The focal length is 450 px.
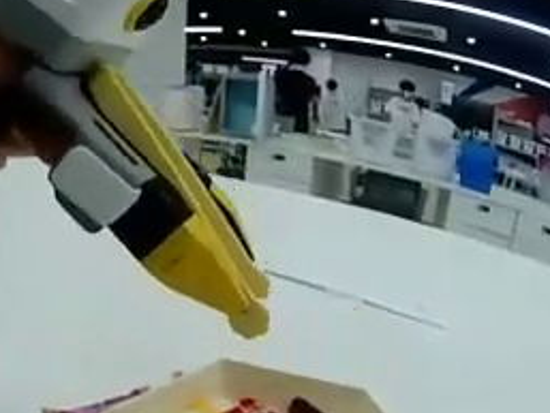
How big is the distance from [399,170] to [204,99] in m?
1.322

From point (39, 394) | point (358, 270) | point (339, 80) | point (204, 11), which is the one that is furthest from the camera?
point (339, 80)

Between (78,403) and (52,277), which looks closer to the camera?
(78,403)

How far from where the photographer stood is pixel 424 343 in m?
0.488

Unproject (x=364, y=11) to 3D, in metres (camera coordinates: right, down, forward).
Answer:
(1.402, -2.603, 5.694)

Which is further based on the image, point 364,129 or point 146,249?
point 364,129

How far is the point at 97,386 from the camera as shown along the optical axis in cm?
30.6

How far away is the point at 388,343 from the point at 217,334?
19.3 centimetres

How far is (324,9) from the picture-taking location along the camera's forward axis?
5820 mm

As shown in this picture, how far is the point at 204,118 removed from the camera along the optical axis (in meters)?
2.883

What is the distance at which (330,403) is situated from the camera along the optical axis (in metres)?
0.316

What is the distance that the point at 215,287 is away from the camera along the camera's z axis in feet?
0.615

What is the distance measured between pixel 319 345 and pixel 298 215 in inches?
21.81

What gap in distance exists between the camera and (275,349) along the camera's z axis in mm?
417

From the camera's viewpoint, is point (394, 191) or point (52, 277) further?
point (394, 191)

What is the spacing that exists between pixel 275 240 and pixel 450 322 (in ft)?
1.072

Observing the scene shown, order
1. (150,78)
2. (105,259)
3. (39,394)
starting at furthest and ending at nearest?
(150,78)
(105,259)
(39,394)

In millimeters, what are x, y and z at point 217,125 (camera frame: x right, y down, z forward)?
(-339, -505, 2783)

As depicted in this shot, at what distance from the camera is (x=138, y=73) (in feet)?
9.830

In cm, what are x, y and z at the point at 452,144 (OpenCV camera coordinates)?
(101.8, -36.7, 238.6)

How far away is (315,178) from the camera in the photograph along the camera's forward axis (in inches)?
102.73

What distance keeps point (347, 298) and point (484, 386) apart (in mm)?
218

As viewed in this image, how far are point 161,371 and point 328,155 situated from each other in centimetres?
224.9
